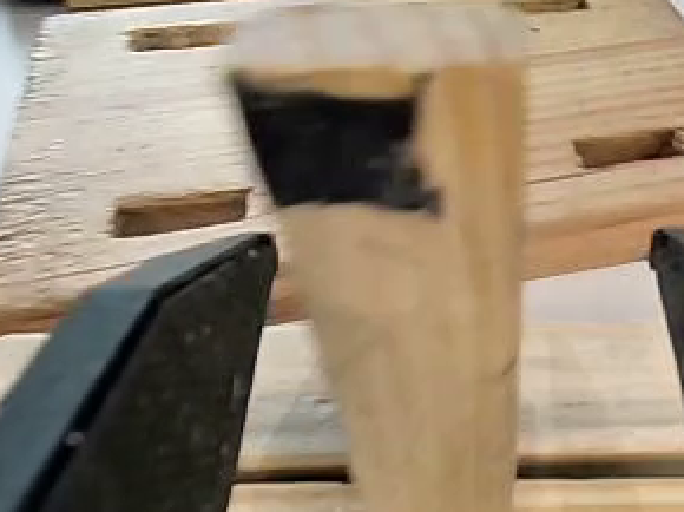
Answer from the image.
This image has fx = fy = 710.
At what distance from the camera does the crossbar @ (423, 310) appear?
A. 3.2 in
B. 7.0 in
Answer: A. 3.2 in
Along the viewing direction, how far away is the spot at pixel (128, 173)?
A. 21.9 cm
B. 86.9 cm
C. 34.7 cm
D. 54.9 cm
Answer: A. 21.9 cm
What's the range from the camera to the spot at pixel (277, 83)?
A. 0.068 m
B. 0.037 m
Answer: A. 0.068 m
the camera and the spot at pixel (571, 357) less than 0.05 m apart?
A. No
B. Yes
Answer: A. No
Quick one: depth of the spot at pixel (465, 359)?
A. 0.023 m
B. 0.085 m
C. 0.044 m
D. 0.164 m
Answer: B. 0.085 m
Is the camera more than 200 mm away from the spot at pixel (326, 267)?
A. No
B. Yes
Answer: A. No
